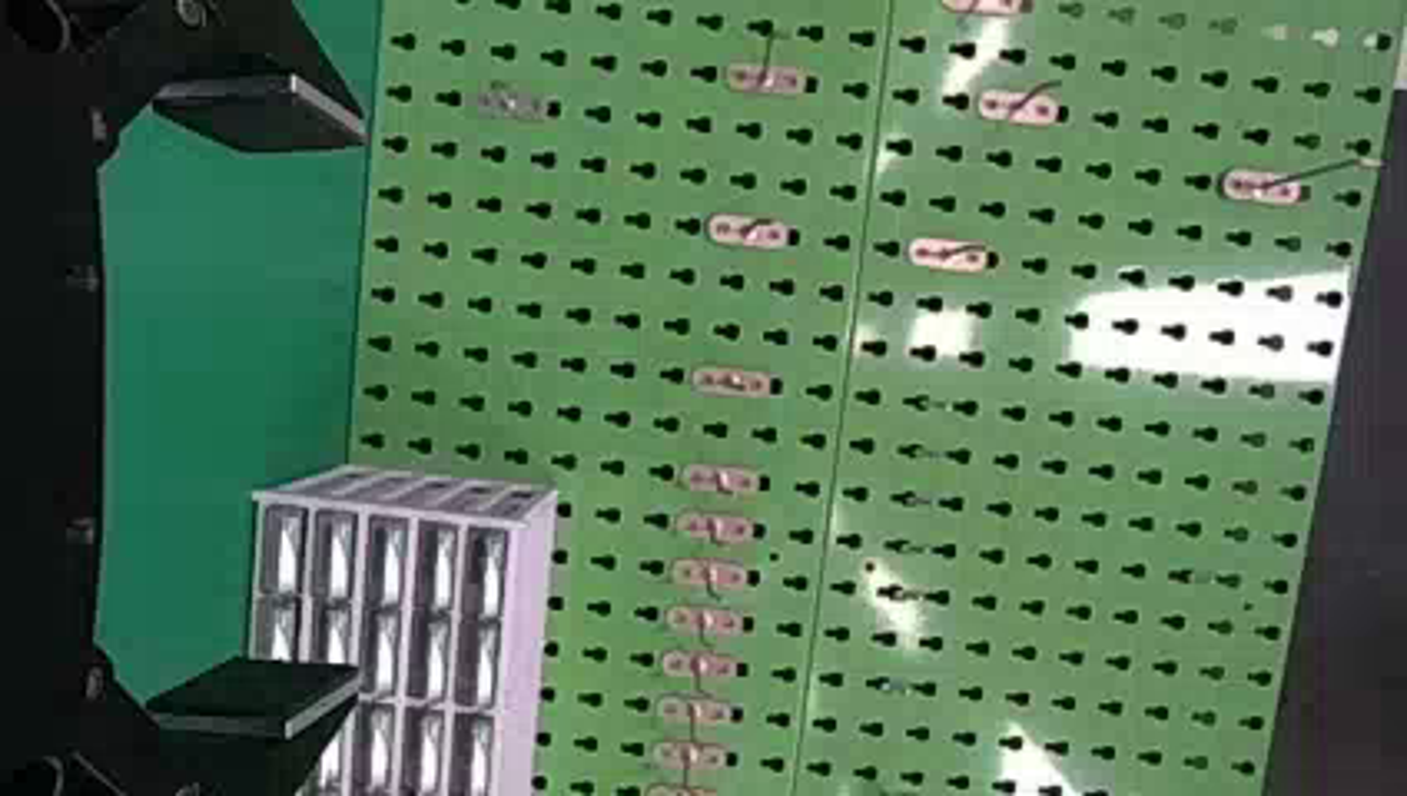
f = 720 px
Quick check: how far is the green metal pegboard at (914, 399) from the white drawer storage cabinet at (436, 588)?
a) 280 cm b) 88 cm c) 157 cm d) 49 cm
d) 49 cm
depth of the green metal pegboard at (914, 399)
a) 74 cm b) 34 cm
a) 74 cm
